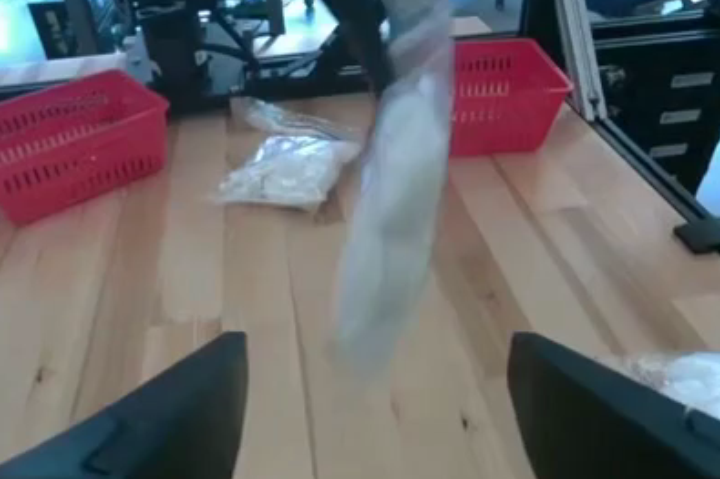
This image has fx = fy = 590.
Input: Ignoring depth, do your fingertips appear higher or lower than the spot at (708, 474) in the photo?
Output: higher
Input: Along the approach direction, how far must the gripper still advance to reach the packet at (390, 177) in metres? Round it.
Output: 0.05m
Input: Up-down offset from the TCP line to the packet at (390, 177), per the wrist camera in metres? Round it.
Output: 0.02m up
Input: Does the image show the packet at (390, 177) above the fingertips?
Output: yes
